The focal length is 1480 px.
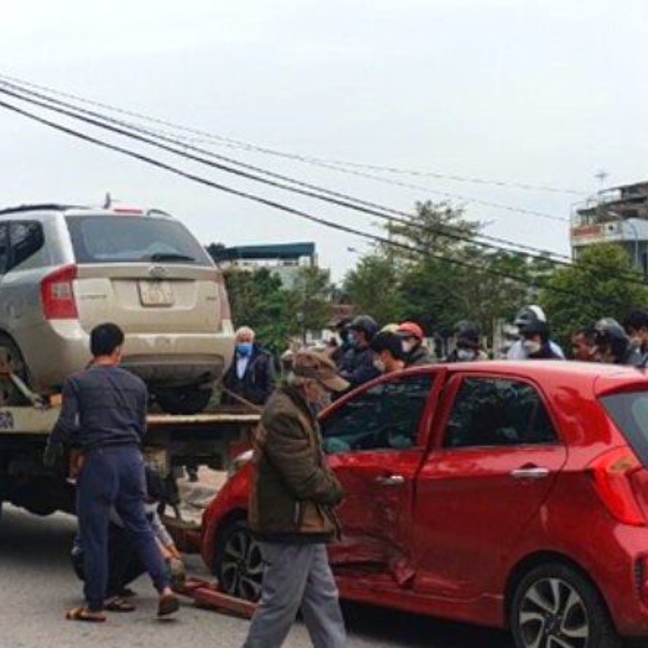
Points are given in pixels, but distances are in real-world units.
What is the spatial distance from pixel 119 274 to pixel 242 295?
3617cm

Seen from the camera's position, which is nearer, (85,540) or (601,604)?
(601,604)

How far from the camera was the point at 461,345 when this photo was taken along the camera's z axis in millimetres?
11683

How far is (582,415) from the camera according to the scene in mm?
7306

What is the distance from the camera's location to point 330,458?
8.63m

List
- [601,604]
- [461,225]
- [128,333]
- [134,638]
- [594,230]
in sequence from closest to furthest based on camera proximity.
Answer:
[601,604]
[134,638]
[128,333]
[461,225]
[594,230]

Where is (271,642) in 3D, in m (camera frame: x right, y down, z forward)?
(-0.24, 1.51, 7.10)

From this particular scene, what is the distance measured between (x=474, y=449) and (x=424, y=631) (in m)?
1.40

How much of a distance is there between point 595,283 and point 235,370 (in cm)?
3288

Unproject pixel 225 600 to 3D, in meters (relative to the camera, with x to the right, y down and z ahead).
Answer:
(-0.60, 1.68, 9.11)

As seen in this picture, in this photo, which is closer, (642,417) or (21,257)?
(642,417)

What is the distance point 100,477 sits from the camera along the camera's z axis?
29.5 ft

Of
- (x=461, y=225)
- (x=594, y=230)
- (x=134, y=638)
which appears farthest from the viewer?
(x=594, y=230)

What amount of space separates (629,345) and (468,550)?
132 inches

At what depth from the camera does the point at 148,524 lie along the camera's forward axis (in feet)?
30.0

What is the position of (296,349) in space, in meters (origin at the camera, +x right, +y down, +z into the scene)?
(-0.13, 0.13, 7.48)

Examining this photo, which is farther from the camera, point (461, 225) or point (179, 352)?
point (461, 225)

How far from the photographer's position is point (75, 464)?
1020 centimetres

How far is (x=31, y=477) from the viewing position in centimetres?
1131

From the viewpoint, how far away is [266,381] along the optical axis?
48.2 feet

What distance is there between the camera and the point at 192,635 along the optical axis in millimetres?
8586

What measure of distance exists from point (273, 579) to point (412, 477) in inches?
47.6

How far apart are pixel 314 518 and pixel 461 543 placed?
3.24ft
